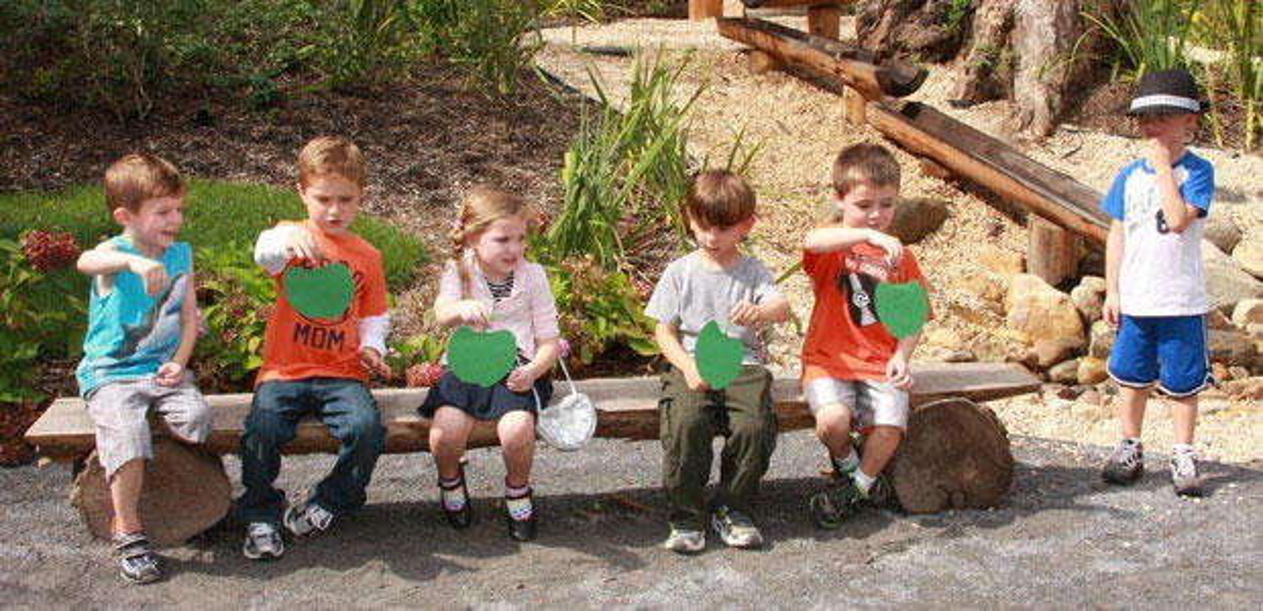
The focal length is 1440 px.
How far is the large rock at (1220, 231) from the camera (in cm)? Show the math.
Edges: (1207, 220), (1239, 242)
Actual size ≈ 21.0 cm
Size in the image = √((1239 − 1207)² + (242 − 220)²) = 39 px
Distance = focal length × actual size / size in the image = 1440 × 21.0 / 39 = 775.4 cm
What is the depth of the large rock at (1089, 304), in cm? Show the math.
Edges: (1086, 286), (1086, 324)
Actual size ≈ 18.9 cm
Size in the image = 324 − 286 = 38 px
Distance = focal length × actual size / size in the image = 1440 × 18.9 / 38 = 716.2 cm
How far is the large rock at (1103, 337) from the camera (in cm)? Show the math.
Edges: (1104, 320), (1092, 357)
Actual size ≈ 18.6 cm
Size in the image = √((1104 − 1092)² + (357 − 320)²) = 39 px
Distance = focal length × actual size / size in the image = 1440 × 18.6 / 39 = 686.8 cm
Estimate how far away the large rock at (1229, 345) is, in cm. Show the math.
Edges: (1207, 347), (1257, 347)
Actual size ≈ 23.3 cm
Size in the image = 1257 − 1207 = 50 px
Distance = focal length × actual size / size in the image = 1440 × 23.3 / 50 = 671.0 cm
